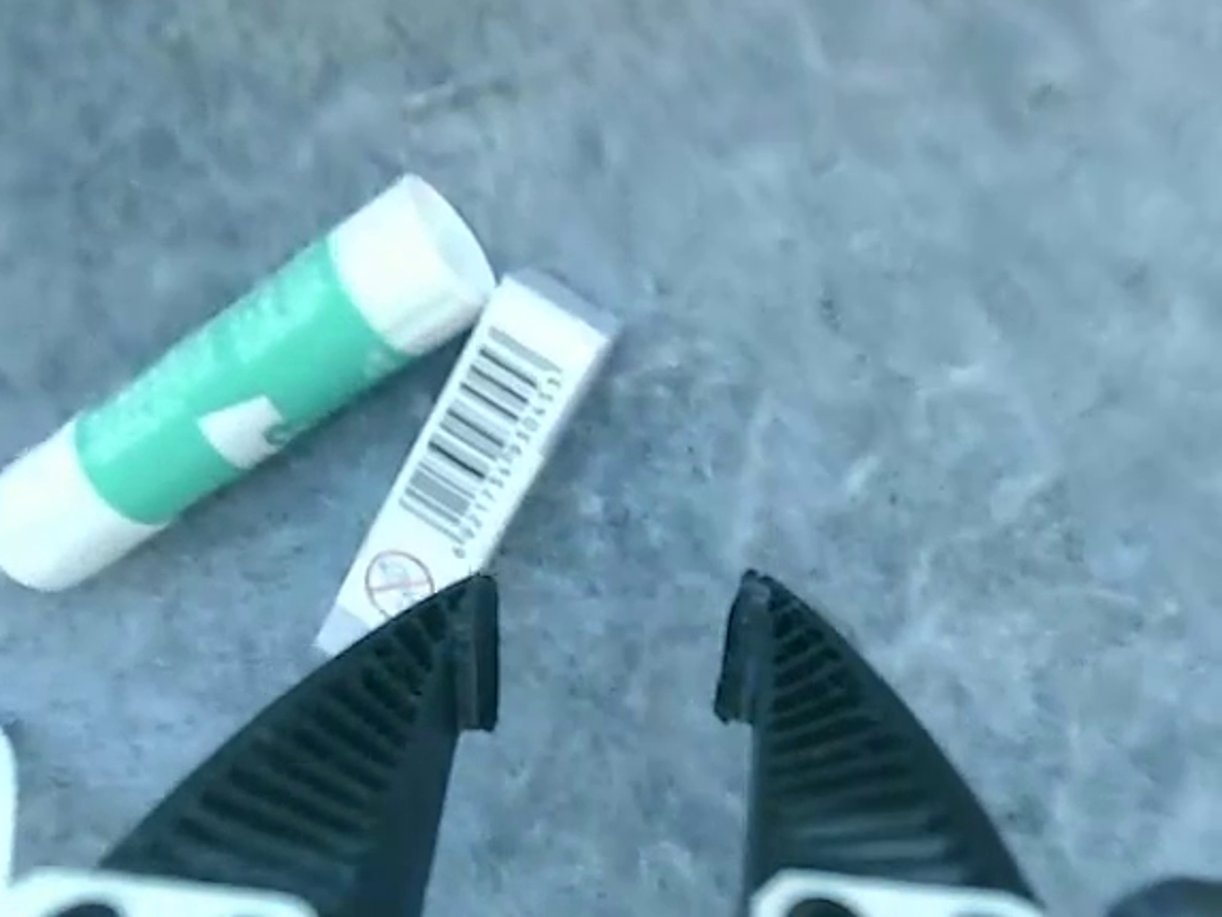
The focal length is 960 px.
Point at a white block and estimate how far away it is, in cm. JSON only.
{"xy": [470, 455], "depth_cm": 12.4}
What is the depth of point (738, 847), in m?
0.148
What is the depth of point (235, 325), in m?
0.125
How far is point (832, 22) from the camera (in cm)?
11.8
